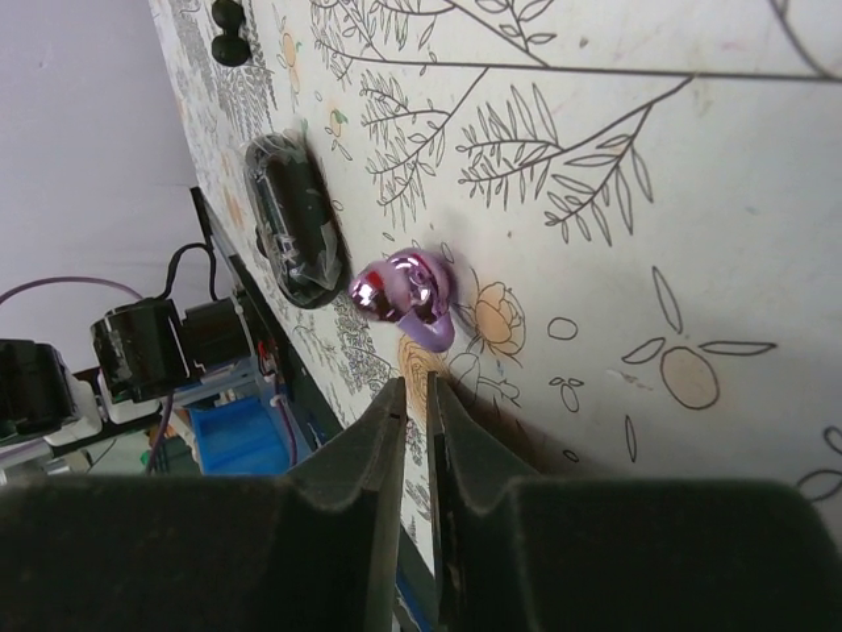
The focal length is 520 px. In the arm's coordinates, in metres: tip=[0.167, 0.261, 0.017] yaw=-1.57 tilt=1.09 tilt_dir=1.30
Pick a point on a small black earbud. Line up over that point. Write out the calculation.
Small black earbud: pixel (229, 49)
Where the gripper would land: (423, 385)
Error right in the image ≈ -0.165 m
Error up in the image ≈ 0.068 m
Image right, in the arm's axes = (cos(yaw), sin(yaw)) = (cos(-1.57), sin(-1.57)) = (0.001, -1.000)
Image up, in the arm's axes = (-sin(yaw), cos(yaw)) = (1.000, 0.001)
Move = error right × image right + error up × image up = -0.165 × (0.001, -1.000) + 0.068 × (1.000, 0.001) = (0.068, 0.165) m
New position = tip + move = (0.167, 0.261) + (0.068, 0.165) = (0.235, 0.426) m
Distance to move = √(0.068² + 0.165²) = 0.178 m
Lined up already (within 0.02 m)? 0.178 ≥ 0.02, so no
